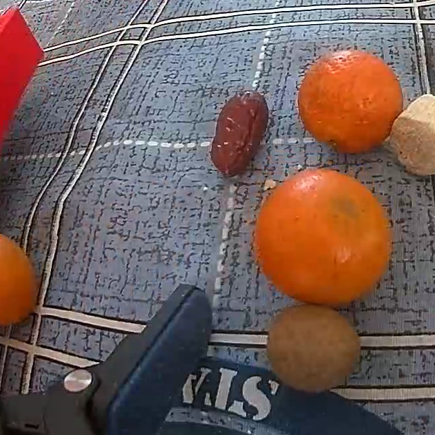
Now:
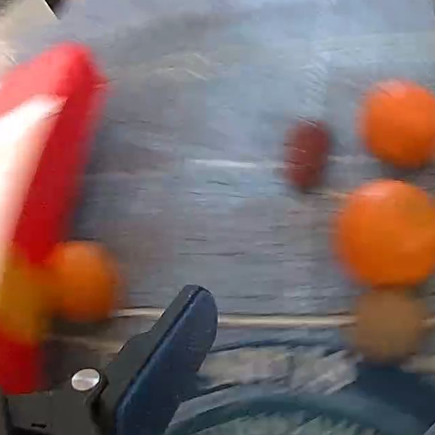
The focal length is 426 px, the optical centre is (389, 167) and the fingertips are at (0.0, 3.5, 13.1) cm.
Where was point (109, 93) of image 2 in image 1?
[51, 65]
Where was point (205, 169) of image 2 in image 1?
[136, 152]
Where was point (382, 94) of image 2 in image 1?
[330, 67]
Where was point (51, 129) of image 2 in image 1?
out of view
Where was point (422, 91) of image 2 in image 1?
[378, 65]
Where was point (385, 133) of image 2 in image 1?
[330, 112]
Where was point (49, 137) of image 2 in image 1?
out of view
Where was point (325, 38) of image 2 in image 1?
[282, 6]
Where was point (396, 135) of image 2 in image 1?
[342, 116]
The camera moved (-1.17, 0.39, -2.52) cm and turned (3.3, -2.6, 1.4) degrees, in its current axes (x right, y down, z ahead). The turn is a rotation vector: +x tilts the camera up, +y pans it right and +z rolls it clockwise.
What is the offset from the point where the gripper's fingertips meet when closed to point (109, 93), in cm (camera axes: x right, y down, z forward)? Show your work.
Match in image 1: (51, 65)
Lens distortion: too large to triangulate
Depth by eye ~ 21.2 cm
Right of the camera ~ -16.8 cm
Down from the camera ~ -4.5 cm
From the fingertips = (right, down, depth) - fingertips = (-16.8, -4.5, 21.2) - (0.0, 3.5, 13.1) = (-16.8, -8.0, 8.1) cm
Would closing now pinch that exact spot? no
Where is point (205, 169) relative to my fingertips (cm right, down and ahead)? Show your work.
Match in image 1: (136, 152)
Lens distortion: too large to triangulate
Depth by eye ~ 17.0 cm
Right of the camera ~ -7.9 cm
Down from the camera ~ 0.1 cm
From the fingertips = (right, down, depth) - fingertips = (-7.9, 0.1, 17.0) - (0.0, 3.5, 13.1) = (-7.9, -3.4, 3.9) cm
Would closing now pinch that exact spot? no
